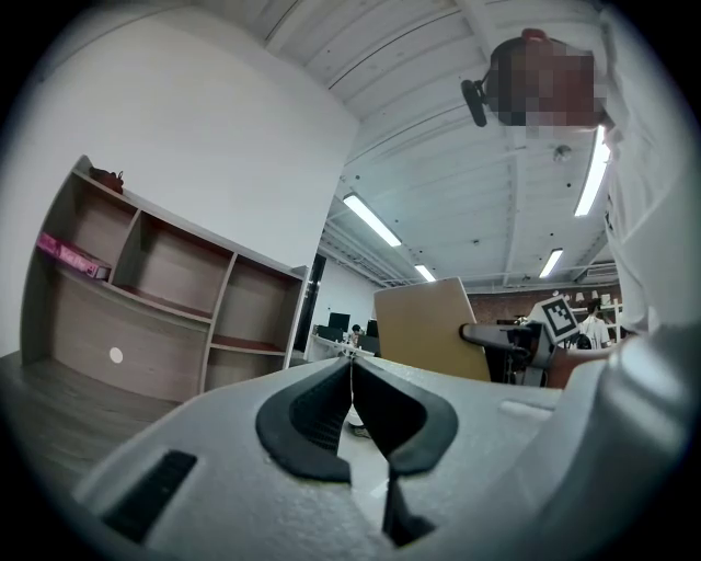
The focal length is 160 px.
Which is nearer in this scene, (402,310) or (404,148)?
(402,310)

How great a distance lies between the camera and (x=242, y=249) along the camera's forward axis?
53.9cm

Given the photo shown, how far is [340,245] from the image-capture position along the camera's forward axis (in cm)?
385.1

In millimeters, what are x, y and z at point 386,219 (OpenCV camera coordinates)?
(584, -969, 2652)

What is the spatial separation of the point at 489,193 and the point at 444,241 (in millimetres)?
1303

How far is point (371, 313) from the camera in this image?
5192mm

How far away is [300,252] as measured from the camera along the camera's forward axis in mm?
740

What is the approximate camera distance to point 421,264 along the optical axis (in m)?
3.295

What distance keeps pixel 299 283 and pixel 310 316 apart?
3.431 meters

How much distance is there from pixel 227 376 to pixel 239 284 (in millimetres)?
352

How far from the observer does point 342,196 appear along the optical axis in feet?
6.839

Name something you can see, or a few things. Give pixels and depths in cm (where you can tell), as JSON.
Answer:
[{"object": "shelf", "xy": [164, 295]}, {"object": "book", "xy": [433, 328], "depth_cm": 24.1}]

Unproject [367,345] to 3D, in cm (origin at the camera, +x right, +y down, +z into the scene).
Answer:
(27.1, 113.9, 262.2)

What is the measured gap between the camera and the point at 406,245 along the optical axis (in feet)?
10.806

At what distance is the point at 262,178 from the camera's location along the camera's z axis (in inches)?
23.80

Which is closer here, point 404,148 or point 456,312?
point 456,312

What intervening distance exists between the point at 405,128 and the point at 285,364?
2.013m
